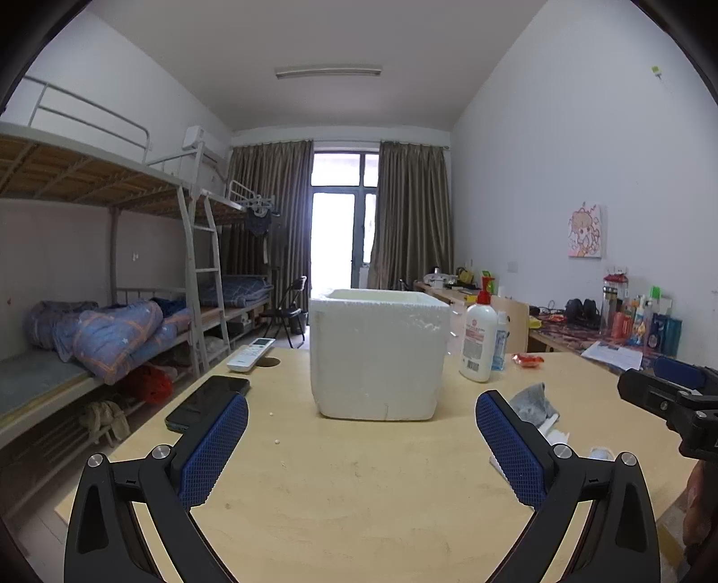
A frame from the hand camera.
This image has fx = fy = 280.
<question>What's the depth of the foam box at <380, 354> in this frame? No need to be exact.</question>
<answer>About 33 cm.</answer>
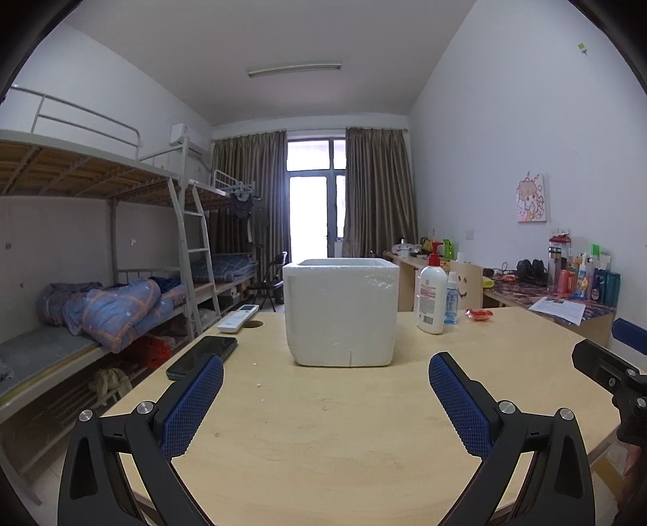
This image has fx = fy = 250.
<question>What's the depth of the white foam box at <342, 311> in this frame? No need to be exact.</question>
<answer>About 36 cm.</answer>
